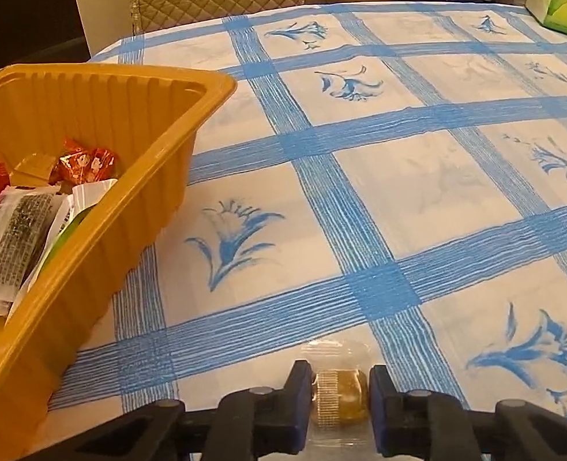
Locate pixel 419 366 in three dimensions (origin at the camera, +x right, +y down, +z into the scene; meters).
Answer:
(0.057, 0.057, 0.169)

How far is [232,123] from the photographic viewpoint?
293mm

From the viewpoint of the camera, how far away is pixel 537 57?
373 millimetres

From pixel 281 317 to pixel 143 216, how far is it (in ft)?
0.262

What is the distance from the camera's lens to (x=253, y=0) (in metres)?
0.962

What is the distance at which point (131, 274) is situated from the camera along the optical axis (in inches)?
8.36

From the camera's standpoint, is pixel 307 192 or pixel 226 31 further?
pixel 226 31

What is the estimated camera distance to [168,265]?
214 millimetres

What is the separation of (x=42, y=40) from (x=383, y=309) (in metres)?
3.079

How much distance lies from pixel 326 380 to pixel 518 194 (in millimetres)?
172

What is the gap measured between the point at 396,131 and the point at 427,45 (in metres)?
0.165

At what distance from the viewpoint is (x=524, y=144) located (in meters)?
0.268

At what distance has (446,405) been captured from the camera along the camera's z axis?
8.6 centimetres

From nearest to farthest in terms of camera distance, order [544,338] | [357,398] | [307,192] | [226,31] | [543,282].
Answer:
[357,398], [544,338], [543,282], [307,192], [226,31]

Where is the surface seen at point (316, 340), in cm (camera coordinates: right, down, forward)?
(1.4, 4.7, 18.1)

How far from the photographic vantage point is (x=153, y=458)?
0.069 metres

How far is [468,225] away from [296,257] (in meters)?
0.095

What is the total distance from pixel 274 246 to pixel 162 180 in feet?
0.212

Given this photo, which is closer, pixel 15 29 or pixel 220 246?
pixel 220 246

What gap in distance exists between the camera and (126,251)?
0.195 metres

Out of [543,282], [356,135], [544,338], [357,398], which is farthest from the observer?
[356,135]

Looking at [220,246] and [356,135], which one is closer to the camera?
[220,246]

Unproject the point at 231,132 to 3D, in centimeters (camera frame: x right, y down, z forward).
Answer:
(-3.6, -6.6, 28.6)
